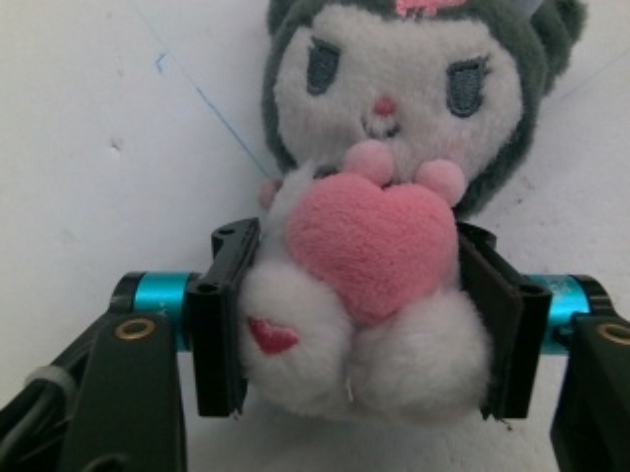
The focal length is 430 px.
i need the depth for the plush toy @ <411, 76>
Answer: ~86 mm.
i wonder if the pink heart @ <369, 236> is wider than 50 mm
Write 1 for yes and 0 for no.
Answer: 0
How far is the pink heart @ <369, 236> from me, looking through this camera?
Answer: ~65 mm.
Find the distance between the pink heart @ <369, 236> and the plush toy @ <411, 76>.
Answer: ~40 mm.
